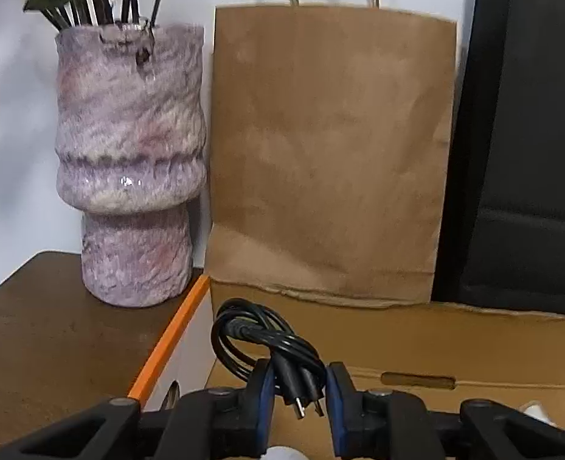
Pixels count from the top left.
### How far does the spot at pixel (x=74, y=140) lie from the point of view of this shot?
12.6 inches.

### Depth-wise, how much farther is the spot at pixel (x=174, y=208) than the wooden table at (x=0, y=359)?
3.2 inches.

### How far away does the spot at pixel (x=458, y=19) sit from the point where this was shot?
14.3 inches.

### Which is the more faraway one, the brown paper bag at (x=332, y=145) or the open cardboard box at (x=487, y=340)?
The brown paper bag.

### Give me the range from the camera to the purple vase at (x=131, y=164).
13.0 inches.

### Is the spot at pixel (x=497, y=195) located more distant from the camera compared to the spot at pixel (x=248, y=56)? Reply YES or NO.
NO.

